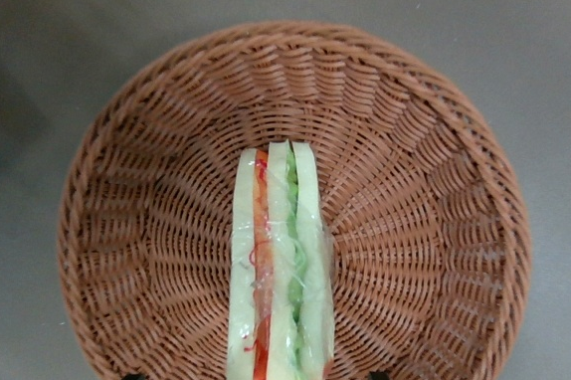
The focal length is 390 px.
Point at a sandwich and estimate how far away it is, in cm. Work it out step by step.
Position in the image: (279, 283)
Opposite edges: (230, 271), (330, 275)
Span in pixels = sqrt((330 - 230)**2 + (275 - 271)**2) = 100 px
Real span ~ 5.1 cm
Distance = focal length * real span / span in pixels = 390 * 5.1 / 100 = 19.9 cm
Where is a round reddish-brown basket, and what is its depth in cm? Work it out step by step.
Position in the image: (418, 233)
Opposite edges: (58, 241), (529, 241)
Span in pixels = 529 - 58 = 471 px
Real span ~ 28.8 cm
Distance = focal length * real span / span in pixels = 390 * 28.8 / 471 = 23.8 cm
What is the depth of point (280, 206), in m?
0.215
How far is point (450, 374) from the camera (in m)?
0.248
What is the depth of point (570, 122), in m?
0.260
